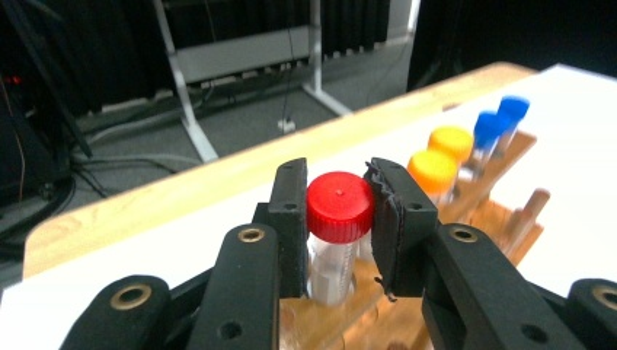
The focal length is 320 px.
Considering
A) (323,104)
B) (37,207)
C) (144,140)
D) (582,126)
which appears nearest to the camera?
(582,126)

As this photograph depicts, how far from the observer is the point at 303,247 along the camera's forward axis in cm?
7.9

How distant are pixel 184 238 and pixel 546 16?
4.160 feet

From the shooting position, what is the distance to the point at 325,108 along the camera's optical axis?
5.789ft

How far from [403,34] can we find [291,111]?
4.981 ft

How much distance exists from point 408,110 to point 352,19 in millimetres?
2035

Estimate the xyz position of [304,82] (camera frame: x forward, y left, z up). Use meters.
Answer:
(1.993, 0.014, 0.583)

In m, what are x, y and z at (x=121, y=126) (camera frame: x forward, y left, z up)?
(1.683, 0.997, 0.261)

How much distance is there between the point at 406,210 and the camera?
2.92 inches

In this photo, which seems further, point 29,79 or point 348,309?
point 29,79

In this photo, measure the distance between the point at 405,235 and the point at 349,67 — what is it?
2.322 metres

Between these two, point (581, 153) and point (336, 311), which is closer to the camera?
point (336, 311)

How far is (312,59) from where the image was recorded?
1.737 meters

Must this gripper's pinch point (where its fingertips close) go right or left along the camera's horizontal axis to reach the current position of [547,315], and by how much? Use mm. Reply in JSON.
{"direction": "right", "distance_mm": 27}

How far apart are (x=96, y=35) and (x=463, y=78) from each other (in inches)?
70.34

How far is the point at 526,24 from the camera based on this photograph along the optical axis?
3.520 ft

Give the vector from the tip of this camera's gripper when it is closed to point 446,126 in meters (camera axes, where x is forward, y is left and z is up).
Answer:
(0.049, -0.061, 0.032)

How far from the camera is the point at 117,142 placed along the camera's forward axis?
61.65 inches

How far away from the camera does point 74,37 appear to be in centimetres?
155.7

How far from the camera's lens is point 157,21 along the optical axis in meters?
1.287

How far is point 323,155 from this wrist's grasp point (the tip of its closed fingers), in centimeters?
28.6

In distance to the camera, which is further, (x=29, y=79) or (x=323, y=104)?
(x=323, y=104)

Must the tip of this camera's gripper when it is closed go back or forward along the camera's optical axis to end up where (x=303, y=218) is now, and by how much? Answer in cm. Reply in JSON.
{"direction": "back", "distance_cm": 3.5}

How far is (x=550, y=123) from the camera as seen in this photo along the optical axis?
1.336ft

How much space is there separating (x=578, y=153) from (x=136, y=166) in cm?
151.2

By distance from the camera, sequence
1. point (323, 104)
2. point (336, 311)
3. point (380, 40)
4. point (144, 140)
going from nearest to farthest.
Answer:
point (336, 311) → point (144, 140) → point (323, 104) → point (380, 40)

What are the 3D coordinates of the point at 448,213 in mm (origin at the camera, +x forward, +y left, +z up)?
(171, -77, -21)
